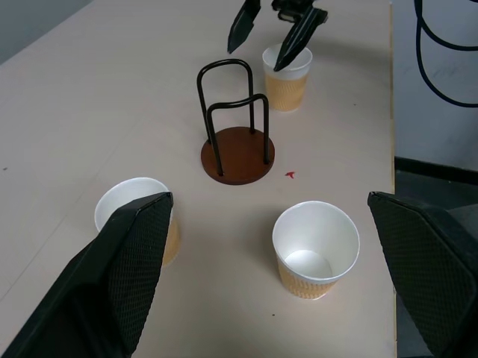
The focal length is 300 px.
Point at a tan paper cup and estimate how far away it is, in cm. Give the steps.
Pixel: (286, 83)
Endpoints: (265, 75), (305, 81)
Apparent span = √((305 - 265)² + (81 - 75)²) = 40 px
Physical span ≈ 5.8 cm
Distance from the camera = focal length × physical span / apparent span = 300 × 5.8 / 40 = 43.5 cm
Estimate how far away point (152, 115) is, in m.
0.481
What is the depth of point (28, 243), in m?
0.358
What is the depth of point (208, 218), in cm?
35.8
